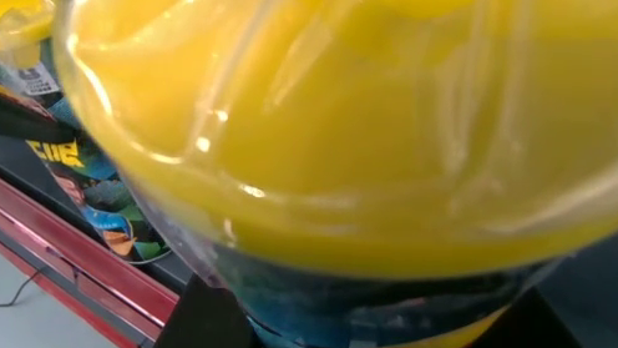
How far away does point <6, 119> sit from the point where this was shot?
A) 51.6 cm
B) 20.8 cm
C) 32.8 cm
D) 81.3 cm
B
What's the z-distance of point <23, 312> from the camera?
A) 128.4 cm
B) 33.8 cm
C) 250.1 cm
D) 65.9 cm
A
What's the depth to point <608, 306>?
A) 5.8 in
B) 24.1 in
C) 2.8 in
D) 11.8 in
D
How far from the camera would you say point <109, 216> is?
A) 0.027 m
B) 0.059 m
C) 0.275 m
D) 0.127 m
C
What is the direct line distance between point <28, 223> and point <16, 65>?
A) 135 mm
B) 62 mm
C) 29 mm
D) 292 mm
D
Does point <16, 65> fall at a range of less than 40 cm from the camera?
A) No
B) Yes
B
